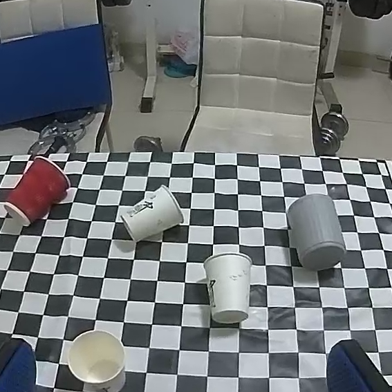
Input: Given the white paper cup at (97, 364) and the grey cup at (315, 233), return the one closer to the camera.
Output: The white paper cup is closer.
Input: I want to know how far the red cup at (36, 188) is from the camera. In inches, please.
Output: About 28.7 inches from the camera.
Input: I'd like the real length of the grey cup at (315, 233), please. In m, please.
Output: 0.124 meters end to end.
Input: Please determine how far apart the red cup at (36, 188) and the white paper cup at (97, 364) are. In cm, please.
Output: Looks like 35.7 centimeters.
